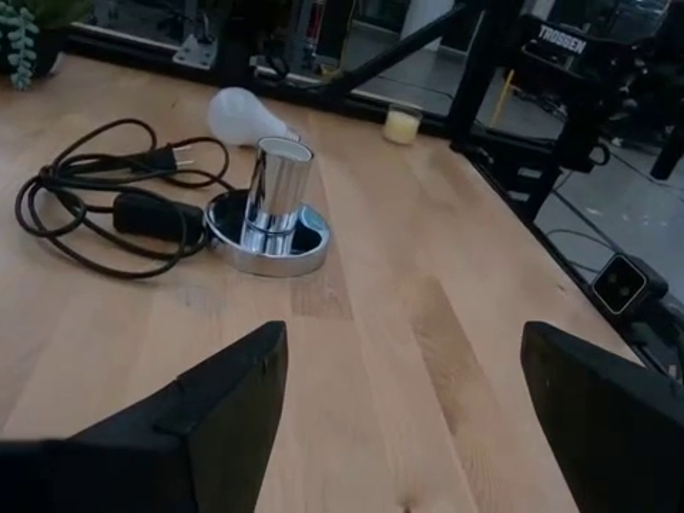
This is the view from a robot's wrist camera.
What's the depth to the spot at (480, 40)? ~66.5 cm.
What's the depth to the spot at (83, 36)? ~60.6 cm.
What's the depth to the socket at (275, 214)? ~32.5 cm.
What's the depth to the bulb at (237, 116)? ~46.7 cm.
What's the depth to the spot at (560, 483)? ~23.2 cm.
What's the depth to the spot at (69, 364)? ~21.9 cm.
